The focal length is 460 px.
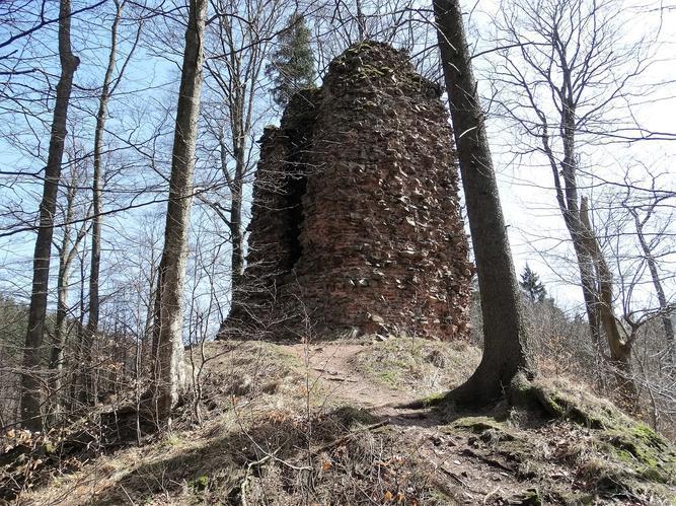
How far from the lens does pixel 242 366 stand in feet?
22.5

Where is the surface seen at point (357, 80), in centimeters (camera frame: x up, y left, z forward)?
(400, -45, 1067)

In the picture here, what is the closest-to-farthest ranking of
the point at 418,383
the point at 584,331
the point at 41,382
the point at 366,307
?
the point at 41,382 → the point at 418,383 → the point at 366,307 → the point at 584,331

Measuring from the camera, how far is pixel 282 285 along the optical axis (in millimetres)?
10445

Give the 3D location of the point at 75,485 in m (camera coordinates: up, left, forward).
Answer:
(-2.27, 2.57, 4.50)

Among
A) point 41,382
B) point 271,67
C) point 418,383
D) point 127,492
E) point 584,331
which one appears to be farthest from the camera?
point 584,331

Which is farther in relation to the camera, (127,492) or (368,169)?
(368,169)

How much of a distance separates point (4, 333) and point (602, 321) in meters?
11.8

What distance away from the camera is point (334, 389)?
591 cm

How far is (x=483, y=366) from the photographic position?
5320 mm

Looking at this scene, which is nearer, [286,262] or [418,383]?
[418,383]

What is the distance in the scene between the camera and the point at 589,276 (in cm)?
933

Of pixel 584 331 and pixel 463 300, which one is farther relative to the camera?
pixel 584 331

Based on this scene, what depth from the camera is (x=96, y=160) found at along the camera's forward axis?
6828mm

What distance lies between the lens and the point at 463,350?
897 centimetres

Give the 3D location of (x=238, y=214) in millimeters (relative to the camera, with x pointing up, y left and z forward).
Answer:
(1232, 3178, 14703)

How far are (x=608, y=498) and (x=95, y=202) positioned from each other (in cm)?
490

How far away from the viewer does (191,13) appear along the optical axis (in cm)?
617

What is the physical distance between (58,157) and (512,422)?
7.51 m

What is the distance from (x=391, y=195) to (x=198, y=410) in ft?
21.0

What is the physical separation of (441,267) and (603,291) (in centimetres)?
336

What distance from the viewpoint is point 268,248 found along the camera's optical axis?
11062 millimetres

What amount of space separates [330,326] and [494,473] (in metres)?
5.30
